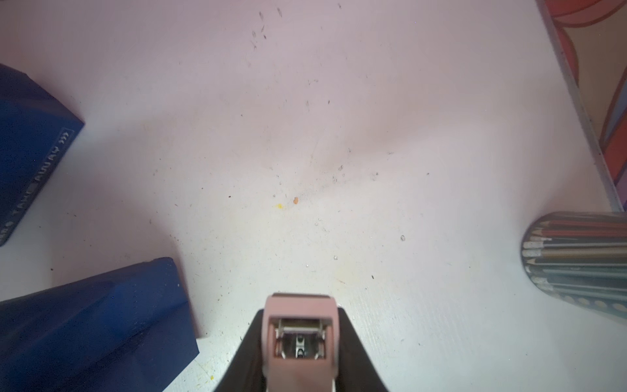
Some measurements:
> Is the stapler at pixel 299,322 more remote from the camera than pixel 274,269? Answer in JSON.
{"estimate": false}
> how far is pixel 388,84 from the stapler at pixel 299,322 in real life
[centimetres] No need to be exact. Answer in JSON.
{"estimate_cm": 27}
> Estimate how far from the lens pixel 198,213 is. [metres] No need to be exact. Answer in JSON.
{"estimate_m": 0.28}
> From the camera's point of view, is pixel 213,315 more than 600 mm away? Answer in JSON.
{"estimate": false}
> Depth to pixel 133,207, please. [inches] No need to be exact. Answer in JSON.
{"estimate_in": 11}
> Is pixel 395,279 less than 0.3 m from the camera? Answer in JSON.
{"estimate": true}
